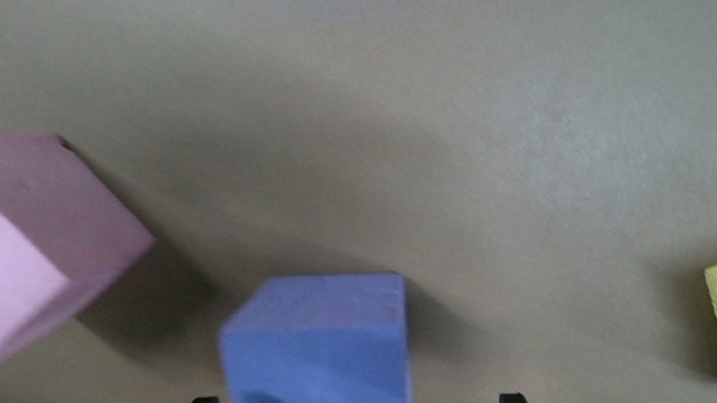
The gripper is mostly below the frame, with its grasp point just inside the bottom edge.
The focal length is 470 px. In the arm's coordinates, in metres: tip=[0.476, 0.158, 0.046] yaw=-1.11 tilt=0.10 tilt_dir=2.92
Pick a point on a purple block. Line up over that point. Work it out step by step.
Purple block: pixel (318, 375)
Where the gripper would land: (361, 402)
Gap right in the image ≈ -0.011 m
Gap up in the image ≈ 0.021 m
Image right, in the arm's axes = (cos(yaw), sin(yaw)) = (cos(-1.11), sin(-1.11)) = (0.445, -0.896)
Image up, in the arm's axes = (-sin(yaw), cos(yaw)) = (0.896, 0.445)
Move = gap right · image right + gap up · image up = -0.011 · (0.445, -0.896) + 0.021 · (0.896, 0.445) = (0.014, 0.019) m
Target = tip + move = (0.476, 0.158) + (0.014, 0.019) = (0.490, 0.177) m
Length of the move = √(0.014² + 0.019²) = 0.024 m
Already lined up (within 0.02 m)? 0.024 ≥ 0.02, so no
